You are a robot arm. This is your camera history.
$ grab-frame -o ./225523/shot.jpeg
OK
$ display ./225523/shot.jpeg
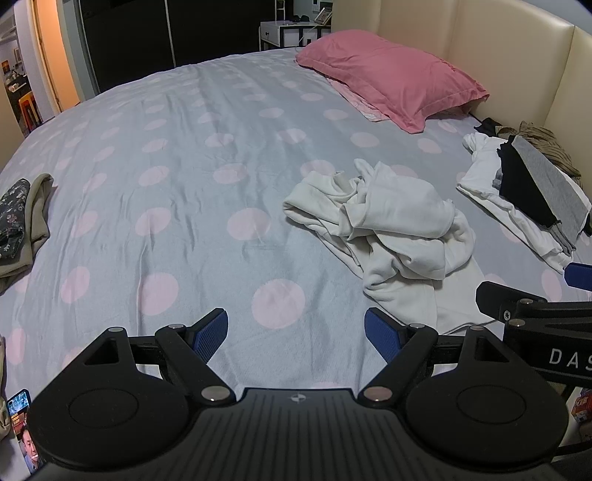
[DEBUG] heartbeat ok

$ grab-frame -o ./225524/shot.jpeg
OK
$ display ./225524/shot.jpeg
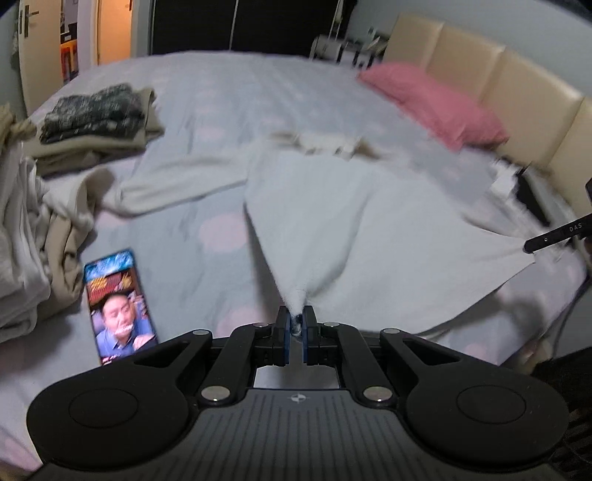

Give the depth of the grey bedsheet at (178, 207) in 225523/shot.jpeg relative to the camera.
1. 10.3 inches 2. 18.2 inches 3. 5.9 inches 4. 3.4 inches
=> 2.
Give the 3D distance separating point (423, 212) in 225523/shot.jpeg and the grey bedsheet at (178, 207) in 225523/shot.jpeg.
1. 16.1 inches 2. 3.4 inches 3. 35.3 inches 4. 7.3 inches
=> 1.
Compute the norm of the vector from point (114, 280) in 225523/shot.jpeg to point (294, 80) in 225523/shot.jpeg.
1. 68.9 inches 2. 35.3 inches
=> 2.
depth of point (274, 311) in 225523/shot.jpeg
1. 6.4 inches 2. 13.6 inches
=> 2.
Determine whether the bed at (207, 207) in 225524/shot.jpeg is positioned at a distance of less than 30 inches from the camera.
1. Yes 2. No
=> 1.
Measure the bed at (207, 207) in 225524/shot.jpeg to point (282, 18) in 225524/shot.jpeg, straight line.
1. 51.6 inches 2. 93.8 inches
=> 2.
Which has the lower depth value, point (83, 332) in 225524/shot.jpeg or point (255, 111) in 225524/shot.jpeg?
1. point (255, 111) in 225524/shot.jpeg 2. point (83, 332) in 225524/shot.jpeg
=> 2.
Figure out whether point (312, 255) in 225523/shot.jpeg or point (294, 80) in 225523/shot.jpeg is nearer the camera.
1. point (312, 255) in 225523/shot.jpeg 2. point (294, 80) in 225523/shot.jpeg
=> 1.
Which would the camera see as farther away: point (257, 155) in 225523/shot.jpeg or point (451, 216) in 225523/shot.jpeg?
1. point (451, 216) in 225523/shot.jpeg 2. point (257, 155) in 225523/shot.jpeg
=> 2.
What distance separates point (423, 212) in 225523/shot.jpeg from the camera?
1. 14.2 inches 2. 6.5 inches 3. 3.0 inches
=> 1.
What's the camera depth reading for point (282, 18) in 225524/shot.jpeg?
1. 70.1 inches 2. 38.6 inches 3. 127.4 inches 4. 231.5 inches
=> 1.
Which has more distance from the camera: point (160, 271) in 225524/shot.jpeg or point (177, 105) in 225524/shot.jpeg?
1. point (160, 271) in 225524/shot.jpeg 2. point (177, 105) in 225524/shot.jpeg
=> 2.
